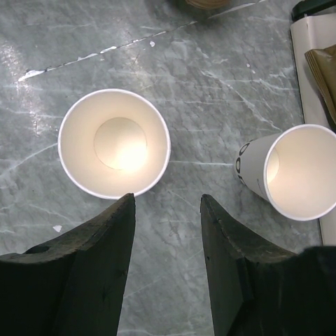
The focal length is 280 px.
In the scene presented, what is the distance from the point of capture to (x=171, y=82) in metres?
0.33

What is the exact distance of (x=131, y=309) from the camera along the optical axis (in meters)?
0.35

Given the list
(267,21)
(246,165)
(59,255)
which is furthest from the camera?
(267,21)

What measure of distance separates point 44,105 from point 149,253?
0.706ft

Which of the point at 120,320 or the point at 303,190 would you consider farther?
the point at 120,320

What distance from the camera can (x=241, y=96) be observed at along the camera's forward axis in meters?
0.34

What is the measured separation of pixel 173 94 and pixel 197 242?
188 millimetres

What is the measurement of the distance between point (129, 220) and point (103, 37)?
25.9 cm

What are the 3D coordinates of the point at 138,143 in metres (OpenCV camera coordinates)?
(-0.035, -0.029, 0.329)

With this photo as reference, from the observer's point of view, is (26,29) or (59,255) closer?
(59,255)

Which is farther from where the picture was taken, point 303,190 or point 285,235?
point 285,235

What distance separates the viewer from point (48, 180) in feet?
1.06

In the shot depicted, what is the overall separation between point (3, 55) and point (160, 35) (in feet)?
0.57

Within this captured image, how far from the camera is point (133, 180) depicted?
0.27m

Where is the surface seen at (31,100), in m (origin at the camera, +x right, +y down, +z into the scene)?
(-0.154, -0.076, 0.312)

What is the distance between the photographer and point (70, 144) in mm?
231

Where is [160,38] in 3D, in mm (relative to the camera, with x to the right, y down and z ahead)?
(-9, -153, 323)

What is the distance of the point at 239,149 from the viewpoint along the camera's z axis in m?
0.34

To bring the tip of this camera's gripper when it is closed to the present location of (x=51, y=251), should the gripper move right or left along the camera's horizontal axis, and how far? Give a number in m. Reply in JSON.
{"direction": "left", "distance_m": 0.031}

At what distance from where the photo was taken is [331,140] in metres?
0.25

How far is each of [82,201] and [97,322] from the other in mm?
259

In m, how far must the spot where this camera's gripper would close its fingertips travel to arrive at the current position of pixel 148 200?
0.19

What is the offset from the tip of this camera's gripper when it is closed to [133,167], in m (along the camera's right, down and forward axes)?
(-0.041, -0.019, 0.180)

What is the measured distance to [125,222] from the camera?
0.405 feet

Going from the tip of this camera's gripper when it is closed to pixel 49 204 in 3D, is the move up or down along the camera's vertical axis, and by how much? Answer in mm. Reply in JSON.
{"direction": "down", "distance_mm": 25}

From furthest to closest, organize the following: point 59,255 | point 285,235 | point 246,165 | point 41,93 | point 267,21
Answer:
point 285,235
point 267,21
point 41,93
point 246,165
point 59,255
